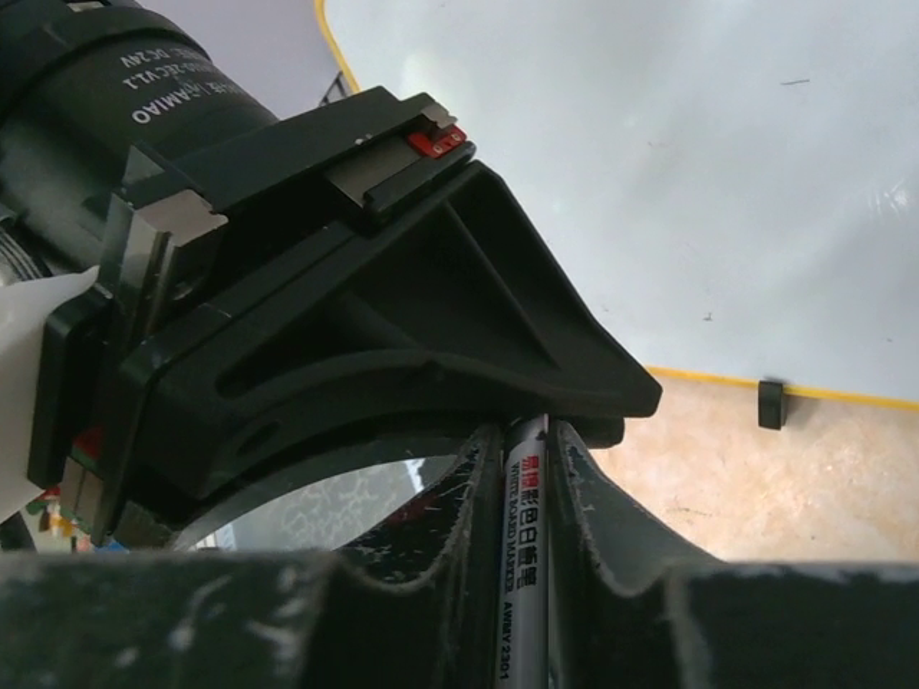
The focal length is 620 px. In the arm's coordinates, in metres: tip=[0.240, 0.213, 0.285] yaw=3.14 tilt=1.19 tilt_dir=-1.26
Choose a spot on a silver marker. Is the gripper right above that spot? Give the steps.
Silver marker: pixel (523, 537)
Spot straight below the gripper: (526, 434)
Error right in the image ≈ 0.024 m
Error up in the image ≈ -0.021 m
Image right, in the arm's axes = (cos(yaw), sin(yaw)) = (cos(3.14), sin(3.14)) = (-1.000, 0.002)
Image up, in the arm's axes = (-sin(yaw), cos(yaw)) = (-0.002, -1.000)
Move = error right · image right + error up · image up = 0.024 · (-1.000, 0.002) + (-0.021) · (-0.002, -1.000) = (-0.024, 0.021) m
Target = tip + move = (0.240, 0.213) + (-0.024, 0.021) = (0.216, 0.234) m
Length of the move = √((-0.024)² + 0.021²) = 0.032 m
Lined up (within 0.02 m)? 0.032 ≥ 0.02, so no
